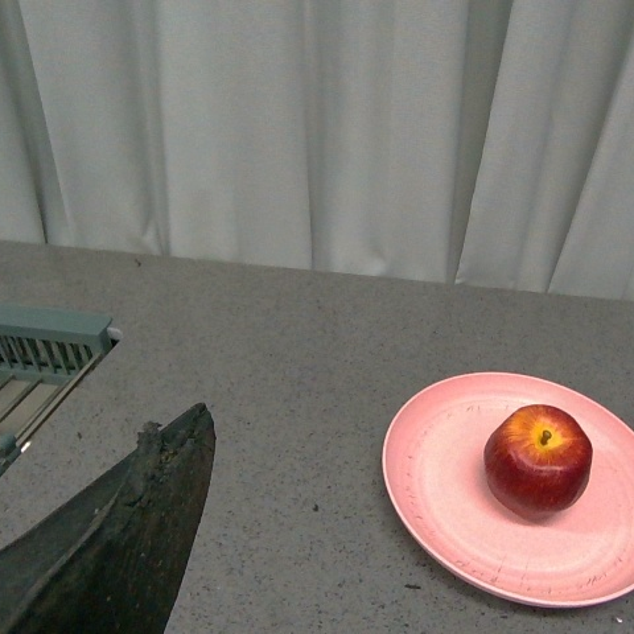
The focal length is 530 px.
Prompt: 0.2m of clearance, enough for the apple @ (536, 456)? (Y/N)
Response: Y

